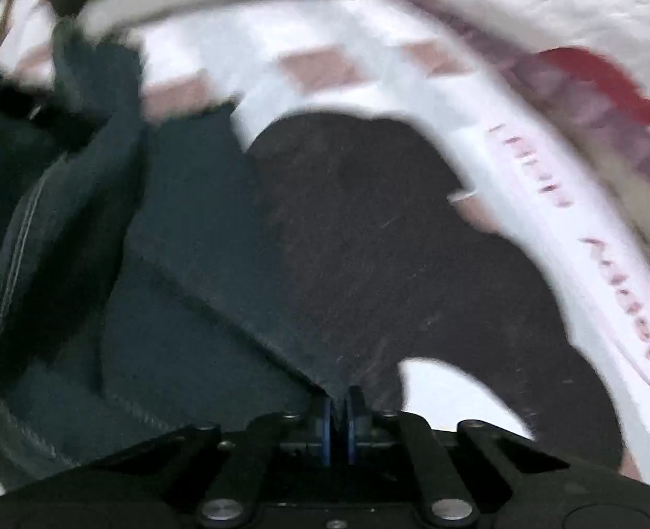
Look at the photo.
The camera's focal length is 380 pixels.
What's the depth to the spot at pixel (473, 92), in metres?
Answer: Looks like 0.332 metres.
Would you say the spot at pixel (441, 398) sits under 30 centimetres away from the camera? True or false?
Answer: true
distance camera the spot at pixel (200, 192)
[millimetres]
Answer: Its depth is about 222 millimetres.
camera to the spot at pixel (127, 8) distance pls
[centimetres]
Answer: Somewhere near 30.9 centimetres.
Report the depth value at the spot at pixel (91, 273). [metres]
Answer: 0.181 metres, roughly.
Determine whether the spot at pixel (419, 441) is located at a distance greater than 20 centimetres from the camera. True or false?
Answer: false
